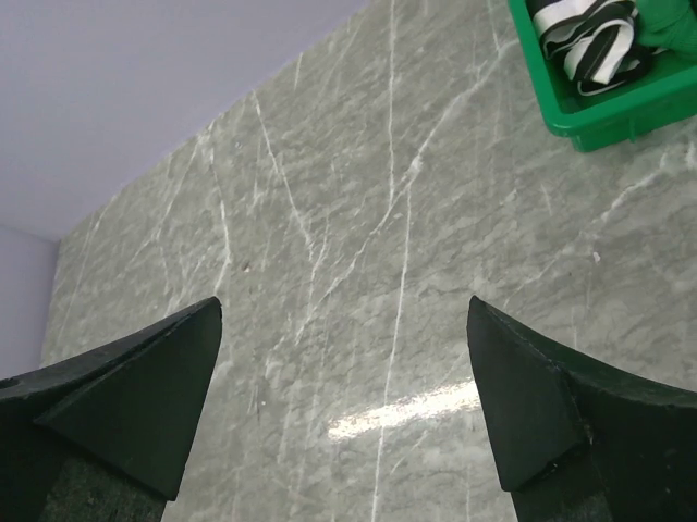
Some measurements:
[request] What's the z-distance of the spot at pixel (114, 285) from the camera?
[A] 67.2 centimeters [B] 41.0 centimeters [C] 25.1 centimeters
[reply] A
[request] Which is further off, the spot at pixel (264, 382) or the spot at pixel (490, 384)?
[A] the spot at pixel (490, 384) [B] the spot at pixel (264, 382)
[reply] B
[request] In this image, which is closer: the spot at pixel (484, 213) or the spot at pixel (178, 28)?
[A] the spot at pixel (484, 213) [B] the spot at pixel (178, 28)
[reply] A
